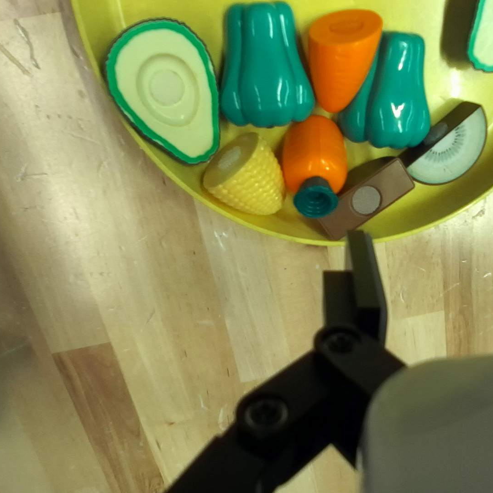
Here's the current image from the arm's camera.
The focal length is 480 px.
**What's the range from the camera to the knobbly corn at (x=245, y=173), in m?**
0.230m

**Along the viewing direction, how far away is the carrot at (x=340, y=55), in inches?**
8.7in

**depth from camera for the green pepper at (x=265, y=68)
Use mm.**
225mm

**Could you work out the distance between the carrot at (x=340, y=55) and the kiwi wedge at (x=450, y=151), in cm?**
7.9cm

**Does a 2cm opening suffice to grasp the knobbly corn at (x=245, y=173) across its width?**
nope

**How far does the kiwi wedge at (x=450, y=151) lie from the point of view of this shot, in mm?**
256mm

